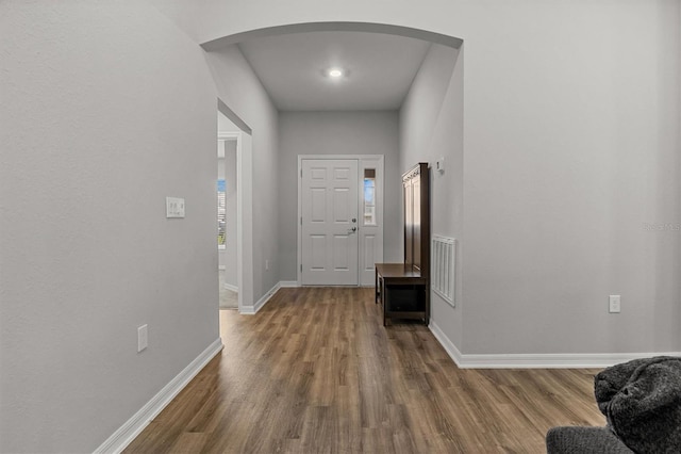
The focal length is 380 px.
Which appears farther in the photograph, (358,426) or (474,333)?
(474,333)

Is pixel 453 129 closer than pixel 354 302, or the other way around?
pixel 453 129

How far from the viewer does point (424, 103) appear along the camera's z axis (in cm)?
403

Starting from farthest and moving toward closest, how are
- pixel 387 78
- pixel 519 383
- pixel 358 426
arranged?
pixel 387 78, pixel 519 383, pixel 358 426

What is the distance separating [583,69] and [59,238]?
3.20 metres

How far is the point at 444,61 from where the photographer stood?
3205 mm

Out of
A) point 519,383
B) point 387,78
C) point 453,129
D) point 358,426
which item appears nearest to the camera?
point 358,426

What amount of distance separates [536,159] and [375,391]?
6.24 ft

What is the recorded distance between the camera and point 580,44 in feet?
8.66

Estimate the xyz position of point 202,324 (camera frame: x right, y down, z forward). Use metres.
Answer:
(-1.00, 0.71, 2.77)

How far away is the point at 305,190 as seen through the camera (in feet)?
19.5

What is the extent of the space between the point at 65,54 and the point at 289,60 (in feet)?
9.48

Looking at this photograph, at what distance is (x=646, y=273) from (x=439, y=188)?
1.59m

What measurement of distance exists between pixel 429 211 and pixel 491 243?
46.5 inches

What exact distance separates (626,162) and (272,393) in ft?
9.27

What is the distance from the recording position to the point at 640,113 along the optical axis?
265 centimetres

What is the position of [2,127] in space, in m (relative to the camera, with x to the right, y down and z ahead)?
(-1.03, -0.30, 1.16)

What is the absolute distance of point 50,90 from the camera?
1341 millimetres

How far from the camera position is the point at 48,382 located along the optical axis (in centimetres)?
133

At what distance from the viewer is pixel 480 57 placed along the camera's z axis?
8.71ft

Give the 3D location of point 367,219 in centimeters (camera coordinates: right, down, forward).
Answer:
(43, -13, 596)

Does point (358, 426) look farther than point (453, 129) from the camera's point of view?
No

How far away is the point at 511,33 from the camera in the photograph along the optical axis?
2.65m
